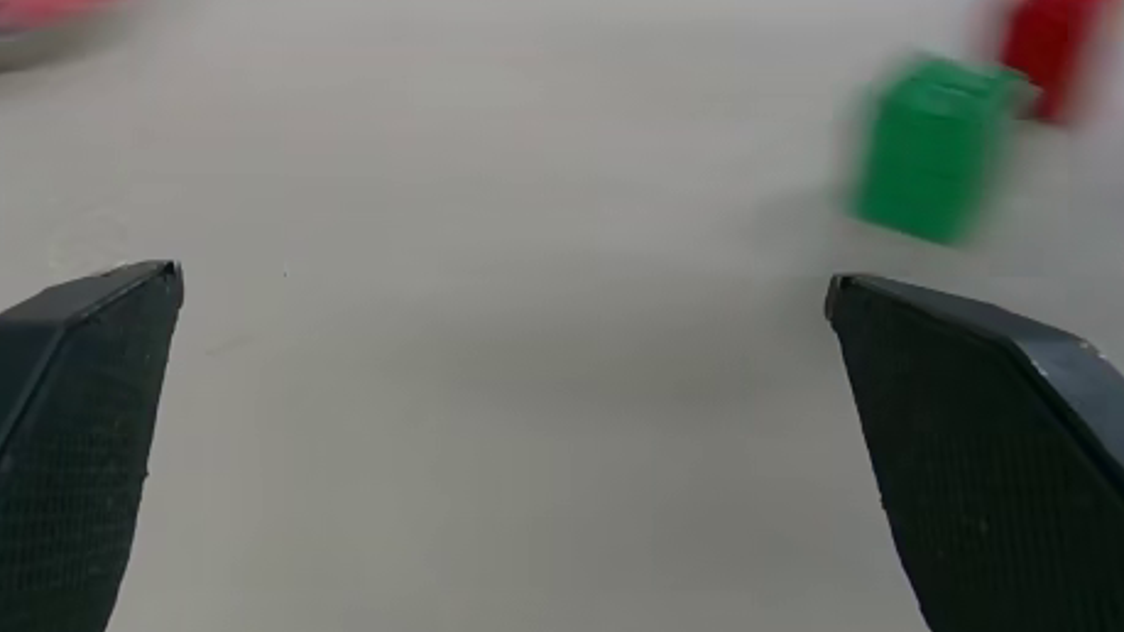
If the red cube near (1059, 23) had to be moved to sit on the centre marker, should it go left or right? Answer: Left.
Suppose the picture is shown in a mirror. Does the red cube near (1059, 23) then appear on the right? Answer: No.
